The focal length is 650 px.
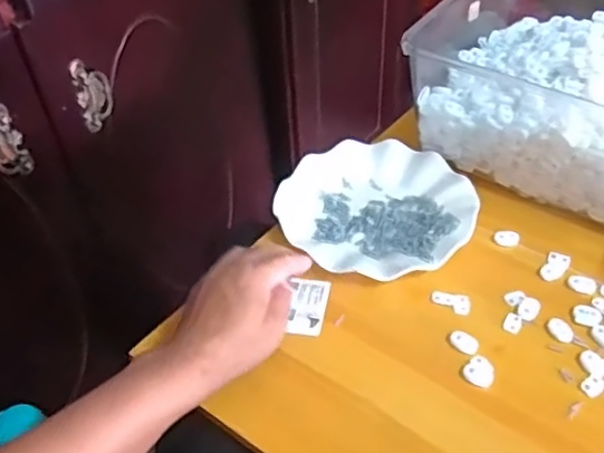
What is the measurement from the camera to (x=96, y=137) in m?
0.790

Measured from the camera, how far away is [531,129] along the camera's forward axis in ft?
1.896

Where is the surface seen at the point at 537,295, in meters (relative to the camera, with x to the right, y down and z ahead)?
(0.205, 0.060, 0.557)

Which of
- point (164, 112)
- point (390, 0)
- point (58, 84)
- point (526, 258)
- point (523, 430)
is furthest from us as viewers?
point (390, 0)

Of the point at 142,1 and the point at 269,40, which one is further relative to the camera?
the point at 269,40

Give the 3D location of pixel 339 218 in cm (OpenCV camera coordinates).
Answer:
(3.7, -0.8, 63.3)

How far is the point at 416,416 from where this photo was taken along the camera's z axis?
480 mm

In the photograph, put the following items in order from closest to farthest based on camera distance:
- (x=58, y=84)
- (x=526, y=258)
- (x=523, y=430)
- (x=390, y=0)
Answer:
(x=523, y=430)
(x=526, y=258)
(x=58, y=84)
(x=390, y=0)

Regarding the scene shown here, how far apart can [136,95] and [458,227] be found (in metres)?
0.437

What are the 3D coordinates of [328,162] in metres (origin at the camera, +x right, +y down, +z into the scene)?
(0.028, -0.067, 0.679)

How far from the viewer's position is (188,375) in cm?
45.6

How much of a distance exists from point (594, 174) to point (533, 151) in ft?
0.192

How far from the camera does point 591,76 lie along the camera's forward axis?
582 millimetres

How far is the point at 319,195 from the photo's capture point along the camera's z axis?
649mm

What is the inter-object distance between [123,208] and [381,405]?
50.3 cm

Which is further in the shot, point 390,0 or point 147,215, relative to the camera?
point 390,0

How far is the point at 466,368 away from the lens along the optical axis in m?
0.508

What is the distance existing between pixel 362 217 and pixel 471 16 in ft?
0.864

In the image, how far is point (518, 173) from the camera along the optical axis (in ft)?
2.056

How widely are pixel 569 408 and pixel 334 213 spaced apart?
0.907ft

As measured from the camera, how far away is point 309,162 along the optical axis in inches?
26.46

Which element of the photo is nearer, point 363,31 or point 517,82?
point 517,82

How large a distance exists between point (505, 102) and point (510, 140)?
1.46 inches
